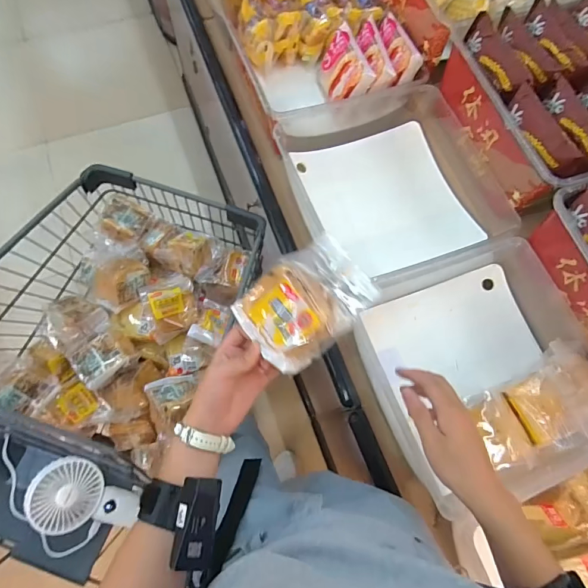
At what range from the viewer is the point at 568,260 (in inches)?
20.17

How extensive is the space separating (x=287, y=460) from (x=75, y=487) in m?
0.77

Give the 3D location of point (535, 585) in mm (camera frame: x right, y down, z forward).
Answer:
(195, 235, 312)

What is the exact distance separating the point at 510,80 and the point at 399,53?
0.701 feet

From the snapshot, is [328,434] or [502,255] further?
[328,434]

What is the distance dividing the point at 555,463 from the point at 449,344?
19.5cm

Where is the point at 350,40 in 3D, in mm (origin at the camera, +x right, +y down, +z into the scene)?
(97, -434, 664)

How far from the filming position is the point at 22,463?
0.54 metres

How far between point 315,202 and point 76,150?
133.2 cm

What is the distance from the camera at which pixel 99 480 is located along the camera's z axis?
0.54 m

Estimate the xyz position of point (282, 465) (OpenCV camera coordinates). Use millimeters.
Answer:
(-34, 523, 1183)

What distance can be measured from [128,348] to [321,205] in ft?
1.54

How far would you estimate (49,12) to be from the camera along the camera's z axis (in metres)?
1.92

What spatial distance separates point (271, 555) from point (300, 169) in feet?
1.86

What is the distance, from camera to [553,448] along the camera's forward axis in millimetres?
470

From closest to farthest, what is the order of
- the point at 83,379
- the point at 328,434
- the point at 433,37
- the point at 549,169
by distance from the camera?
1. the point at 549,169
2. the point at 433,37
3. the point at 83,379
4. the point at 328,434

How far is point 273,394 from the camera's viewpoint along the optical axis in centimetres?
132.4

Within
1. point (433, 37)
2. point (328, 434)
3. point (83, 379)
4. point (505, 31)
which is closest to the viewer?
point (505, 31)

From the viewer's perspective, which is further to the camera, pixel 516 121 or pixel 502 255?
pixel 502 255

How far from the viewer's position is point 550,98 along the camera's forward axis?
53.6cm

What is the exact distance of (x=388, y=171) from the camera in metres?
0.67

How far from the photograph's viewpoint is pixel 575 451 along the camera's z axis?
466 millimetres
